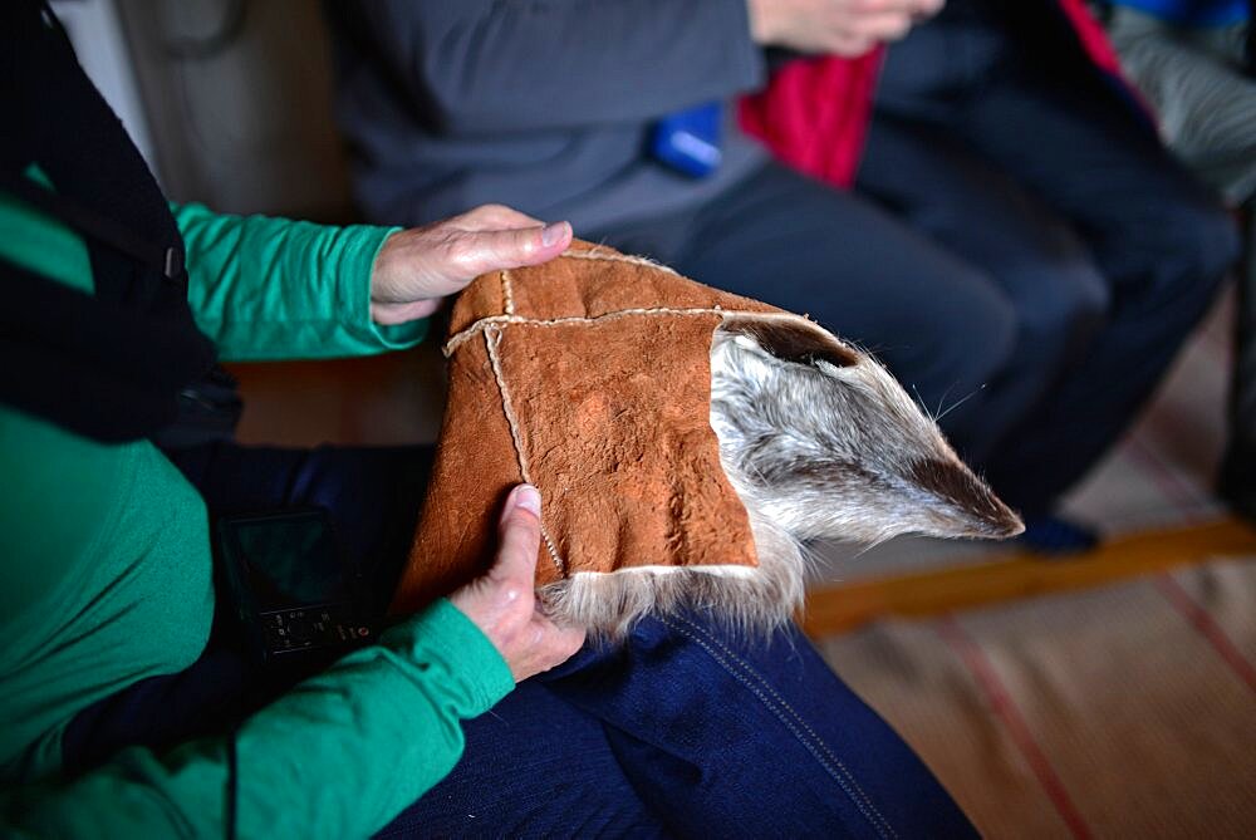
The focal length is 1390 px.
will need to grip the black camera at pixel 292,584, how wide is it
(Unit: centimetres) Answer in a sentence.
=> The black camera at pixel 292,584 is approximately 10 centimetres in width.
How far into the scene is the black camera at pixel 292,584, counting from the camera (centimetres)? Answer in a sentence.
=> The range from the camera to the black camera at pixel 292,584 is 83 centimetres.
